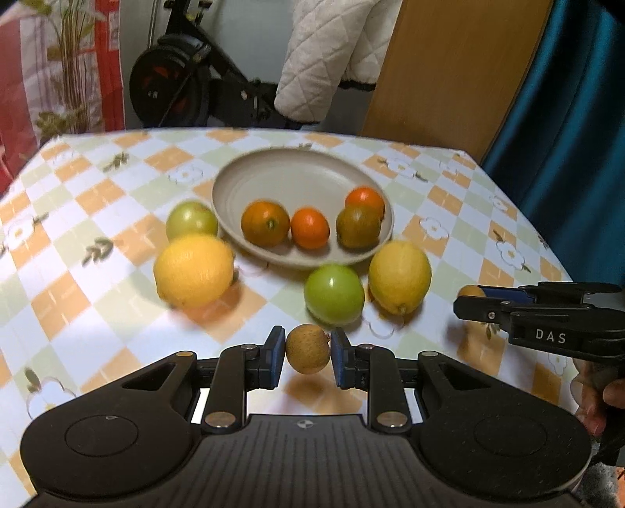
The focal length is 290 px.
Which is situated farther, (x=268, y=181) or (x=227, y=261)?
(x=268, y=181)

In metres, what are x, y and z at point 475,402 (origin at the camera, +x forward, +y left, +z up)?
(0.060, -0.044, -0.036)

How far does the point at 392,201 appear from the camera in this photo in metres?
0.374

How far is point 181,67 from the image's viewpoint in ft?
2.922

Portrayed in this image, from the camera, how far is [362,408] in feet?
0.654

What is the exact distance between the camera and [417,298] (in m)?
0.228

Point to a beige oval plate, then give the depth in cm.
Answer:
[274,176], 34.5 cm

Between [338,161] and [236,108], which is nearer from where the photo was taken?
[338,161]

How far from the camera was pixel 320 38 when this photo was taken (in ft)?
1.962

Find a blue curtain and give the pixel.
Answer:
[566,137]

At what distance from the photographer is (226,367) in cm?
9.0

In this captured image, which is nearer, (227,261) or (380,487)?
(380,487)

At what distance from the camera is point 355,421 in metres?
0.061

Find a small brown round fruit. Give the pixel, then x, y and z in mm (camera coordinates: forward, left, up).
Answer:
[308, 349], at (139, -1, -41)

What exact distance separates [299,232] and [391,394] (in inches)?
8.13

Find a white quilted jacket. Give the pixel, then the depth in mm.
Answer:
(332,51), 617 mm

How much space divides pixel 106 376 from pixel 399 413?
0.211m

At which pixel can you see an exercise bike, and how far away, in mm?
[184, 82], 933 mm

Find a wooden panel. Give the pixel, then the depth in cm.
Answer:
[449,70], 48.4 cm

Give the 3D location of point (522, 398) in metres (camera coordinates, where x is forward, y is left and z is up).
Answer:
(0.056, -0.058, -0.036)

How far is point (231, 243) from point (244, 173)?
0.104 metres

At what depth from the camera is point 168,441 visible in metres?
0.049

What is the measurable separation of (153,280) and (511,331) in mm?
278
